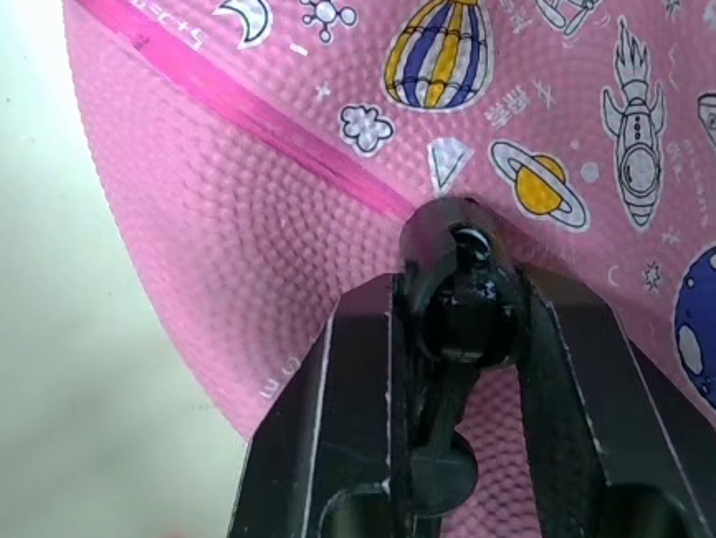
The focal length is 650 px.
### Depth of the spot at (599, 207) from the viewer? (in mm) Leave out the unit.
98

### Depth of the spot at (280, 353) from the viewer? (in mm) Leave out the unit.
100

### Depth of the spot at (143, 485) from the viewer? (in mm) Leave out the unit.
166

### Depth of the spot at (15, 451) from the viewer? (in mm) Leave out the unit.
166

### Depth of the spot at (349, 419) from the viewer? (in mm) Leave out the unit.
65

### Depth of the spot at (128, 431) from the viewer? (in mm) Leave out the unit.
168

